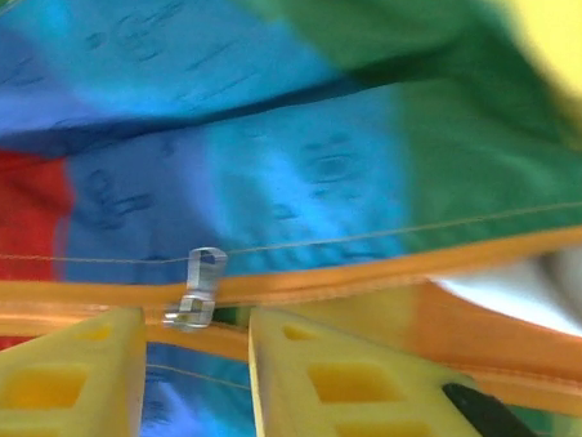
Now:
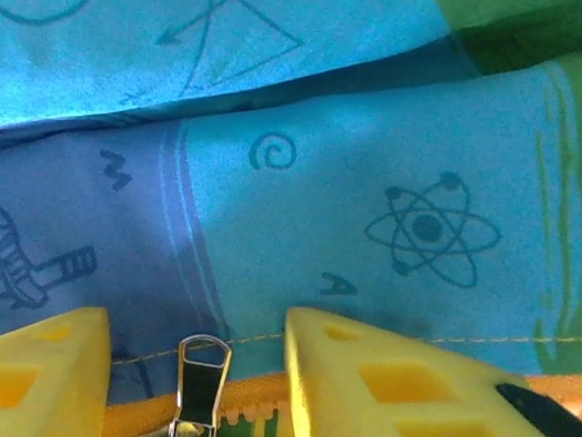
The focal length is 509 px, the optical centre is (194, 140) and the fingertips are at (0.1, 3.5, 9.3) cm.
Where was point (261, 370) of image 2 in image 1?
[246, 271]
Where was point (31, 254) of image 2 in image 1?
[117, 196]
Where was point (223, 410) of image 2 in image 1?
[220, 295]
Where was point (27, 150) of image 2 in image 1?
[126, 143]
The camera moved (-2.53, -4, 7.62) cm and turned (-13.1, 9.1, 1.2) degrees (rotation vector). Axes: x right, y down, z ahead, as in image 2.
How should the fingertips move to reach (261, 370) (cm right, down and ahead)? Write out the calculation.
In image 1: (246, 271)
Lens distortion: small
Without the rotation = (246, 271) rotated by (13.1, -9.1, -1.2) degrees = (166, 151)
Disparity in y = 151 - 370 = -219 px
Pixels from centre = 151 - 140 = 11 px
Depth = (focal length * move down - pixels from centre * move ahead) / disparity = (509 * (-4) - 11 * 7.62) / (-219) = (-2036 - 83.82) / (-219) = -2119.82 / (-219) = 9.7 cm
Right of the camera = (x - centre x) * depth / focal length = (261 - 194) * 9.7 / 509 = 1.3 cm
Down from the camera = (y - centre y) * depth / focal length = (370 - 140) * 9.7 / 509 = 4.4 cm
Offset = (right, down, depth) - fingertips = (1.3, 4.4, 9.7) - (0.1, 3.5, 9.3) = (1.2, 0.9, 0.4) cm
Between the fingers? yes
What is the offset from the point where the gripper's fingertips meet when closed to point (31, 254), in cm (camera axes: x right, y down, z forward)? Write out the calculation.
In image 1: (117, 196)
Lens distortion: small
Without the rotation = (117, 196) rotated by (13.1, -9.1, -1.2) degrees = (31, 81)
Disparity in y = 81 - 254 = -173 px
Pixels from centre = 81 - 140 = -59 px
Depth = (focal length * move down - pixels from centre * move ahead) / disparity = (509 * (-4) - (-59) * 7.62) / (-173) = (-2036 - (-449.58)) / (-173) = -1586.42 / (-173) = 9.2 cm
Right of the camera = (x - centre x) * depth / focal length = (31 - 194) * 9.2 / 509 = -2.9 cm
Down from the camera = (y - centre y) * depth / focal length = (254 - 140) * 9.2 / 509 = 2.1 cm
Offset = (right, down, depth) - fingertips = (-2.9, 2.1, 9.2) - (0.1, 3.5, 9.3) = (-3.0, -1.4, -0.1) cm
Between the fingers? maybe
